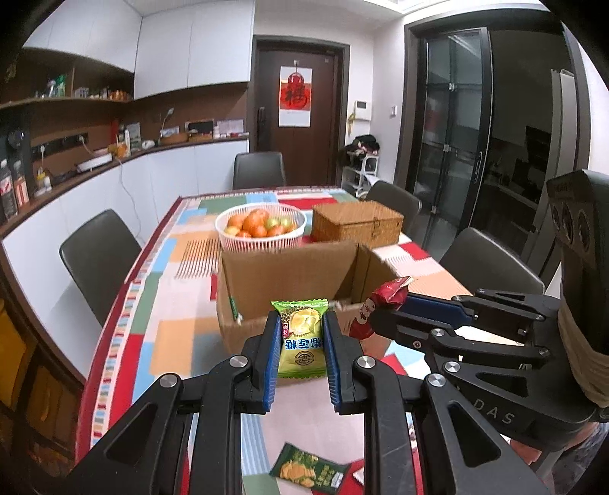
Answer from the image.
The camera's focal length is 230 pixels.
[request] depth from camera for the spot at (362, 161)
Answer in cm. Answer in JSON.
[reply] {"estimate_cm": 200.2}
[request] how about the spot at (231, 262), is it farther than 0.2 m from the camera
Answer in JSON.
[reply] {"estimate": true}
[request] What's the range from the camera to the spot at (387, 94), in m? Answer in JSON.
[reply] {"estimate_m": 1.667}
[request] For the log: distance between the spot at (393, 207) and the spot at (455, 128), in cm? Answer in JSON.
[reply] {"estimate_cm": 102.5}
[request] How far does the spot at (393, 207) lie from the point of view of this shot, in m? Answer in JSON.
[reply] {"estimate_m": 0.870}
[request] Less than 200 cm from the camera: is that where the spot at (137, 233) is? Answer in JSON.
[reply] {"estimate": true}
